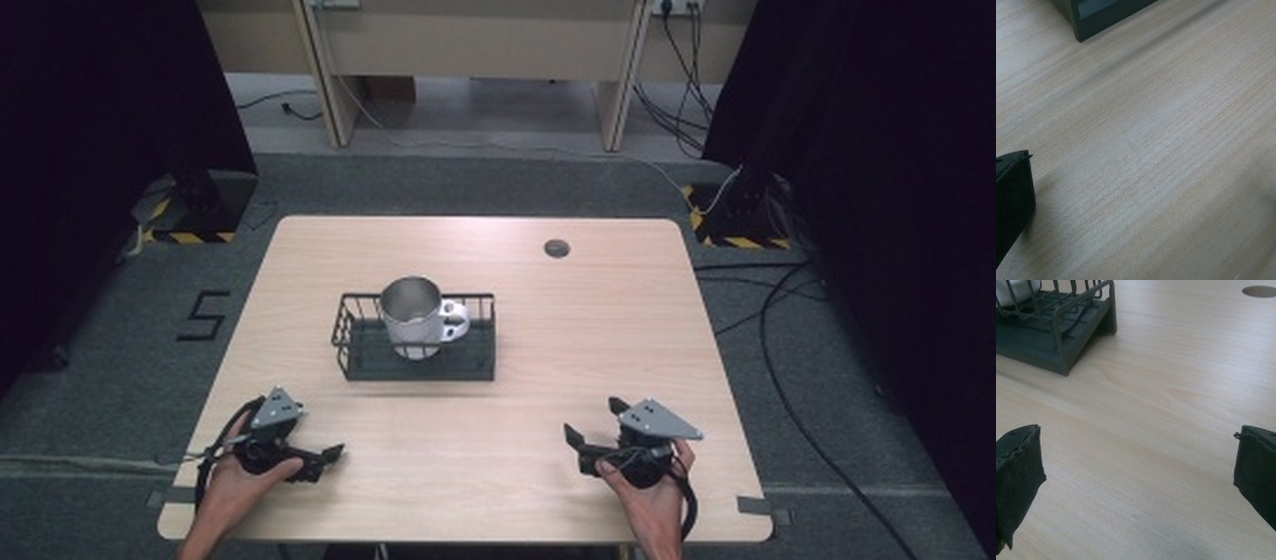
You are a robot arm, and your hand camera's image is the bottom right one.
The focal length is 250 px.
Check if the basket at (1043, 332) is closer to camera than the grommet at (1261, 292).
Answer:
yes
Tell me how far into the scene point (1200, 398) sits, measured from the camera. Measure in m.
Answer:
0.213
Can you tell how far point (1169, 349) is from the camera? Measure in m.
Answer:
0.270
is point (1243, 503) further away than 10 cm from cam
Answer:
yes
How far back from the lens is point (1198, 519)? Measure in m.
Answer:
0.142
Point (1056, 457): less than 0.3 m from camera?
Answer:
yes
